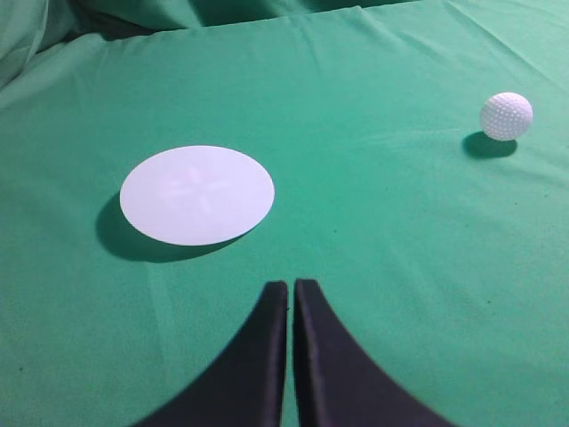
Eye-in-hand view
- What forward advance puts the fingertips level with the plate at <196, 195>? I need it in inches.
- 8.7 in
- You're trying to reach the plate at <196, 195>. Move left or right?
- Left
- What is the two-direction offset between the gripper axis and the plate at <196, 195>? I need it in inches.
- 2.9 in left / 1.9 in down
